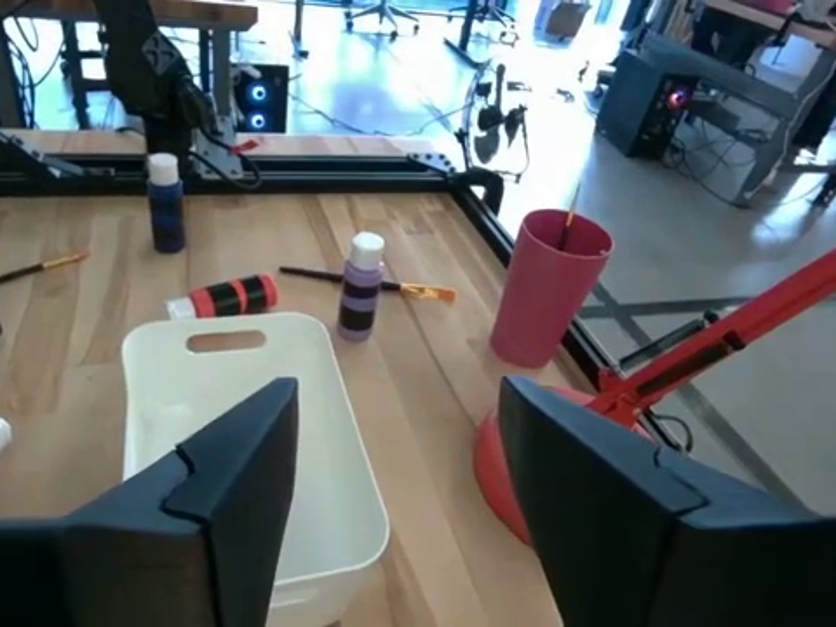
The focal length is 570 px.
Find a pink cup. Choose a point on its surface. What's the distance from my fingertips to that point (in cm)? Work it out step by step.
Where the fingertips would meet: at (412, 404), depth ≈ 10.9 cm
Pink cup: at (552, 276), depth ≈ 45.7 cm
Ahead = object depth - fingertip depth = 45.7 - 10.9 = 34.8 cm
Right of the fingertips ≈ 14.7 cm
Down from the fingertips ≈ -4.4 cm
Distance = sqrt(ahead^2 + right^2 + down^2) = sqrt(34.8^2 + 14.7^2 + (-4.4)^2) = 38.0 cm
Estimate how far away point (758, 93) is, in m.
2.797
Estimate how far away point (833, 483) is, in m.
1.557
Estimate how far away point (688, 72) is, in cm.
302.1
